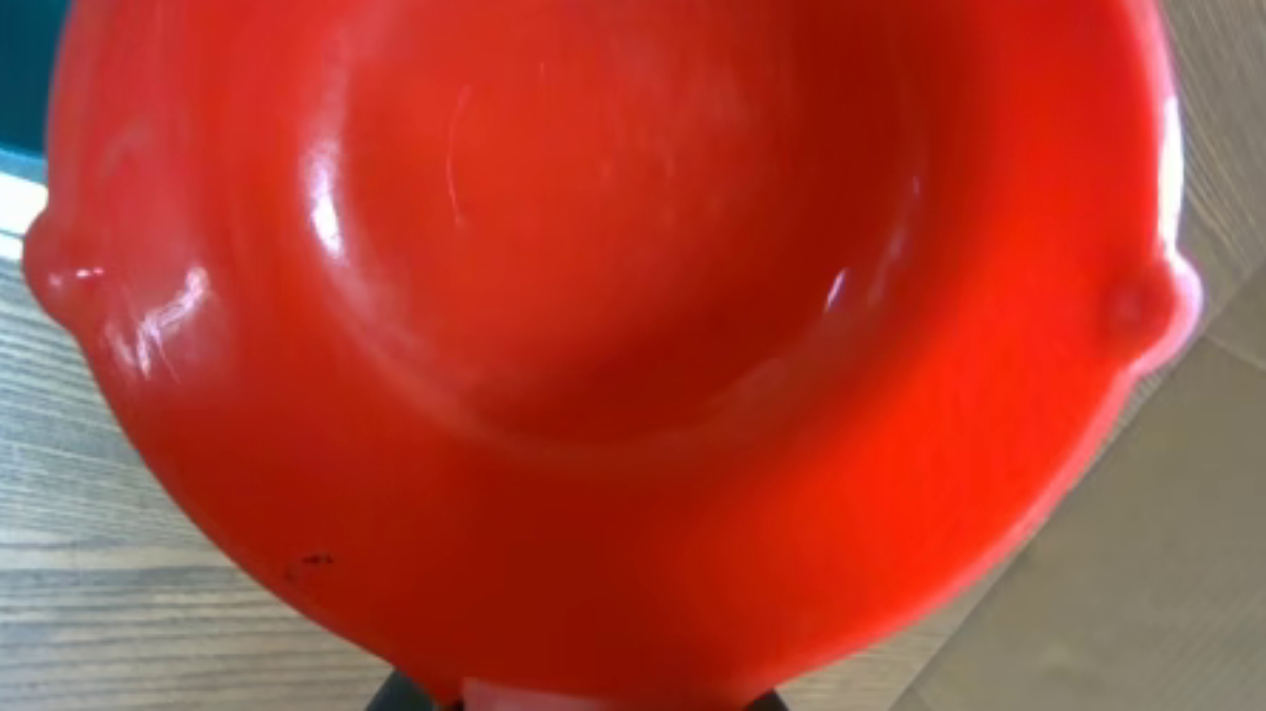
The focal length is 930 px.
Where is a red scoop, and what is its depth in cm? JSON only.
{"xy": [610, 271], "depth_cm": 9.7}
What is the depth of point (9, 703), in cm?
33.0
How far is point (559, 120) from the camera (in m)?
0.094
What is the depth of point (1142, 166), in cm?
7.8
